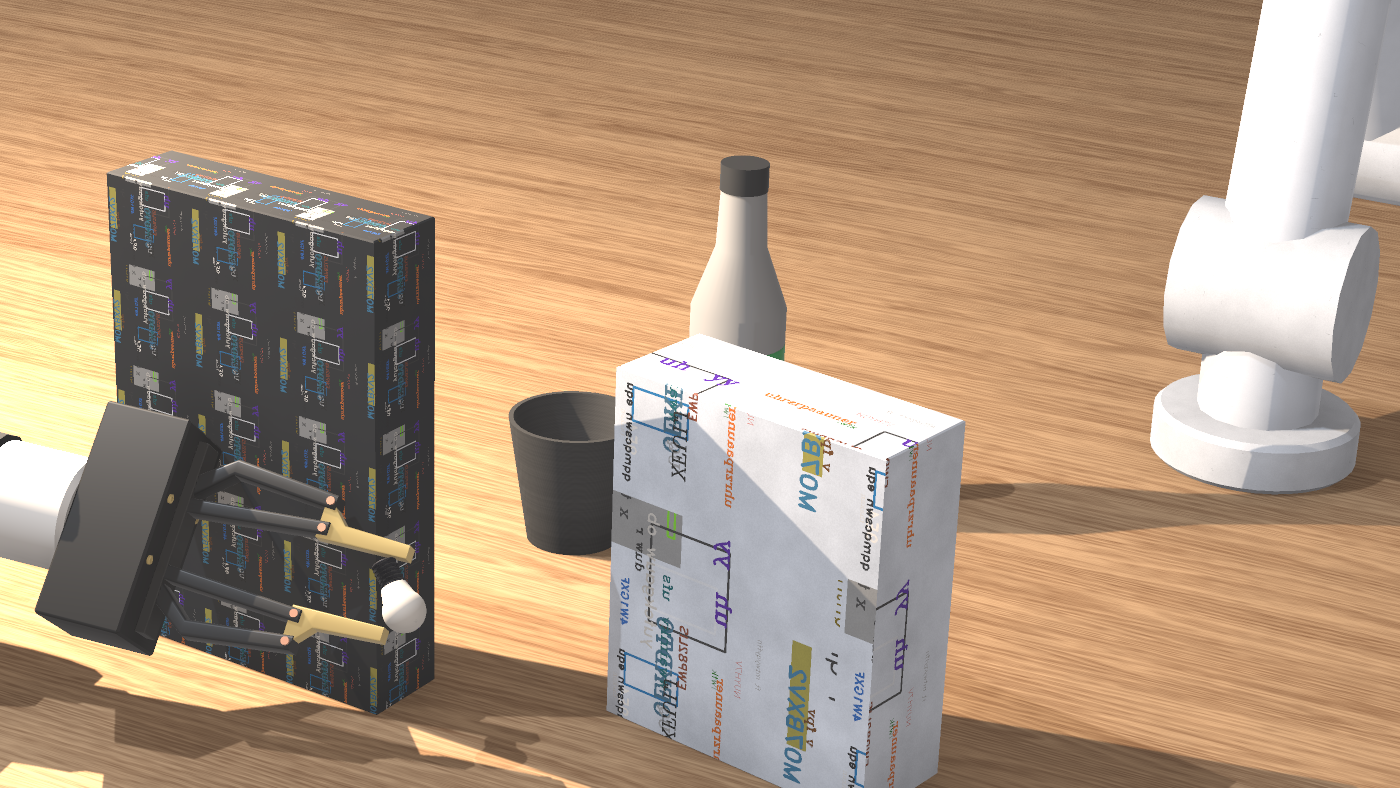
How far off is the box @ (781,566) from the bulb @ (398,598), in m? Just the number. 0.20
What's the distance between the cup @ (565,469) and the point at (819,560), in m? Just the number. 0.32
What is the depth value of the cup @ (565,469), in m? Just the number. 1.67
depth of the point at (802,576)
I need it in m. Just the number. 1.40
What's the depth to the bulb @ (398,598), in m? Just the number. 1.43
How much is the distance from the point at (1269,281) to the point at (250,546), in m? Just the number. 0.69
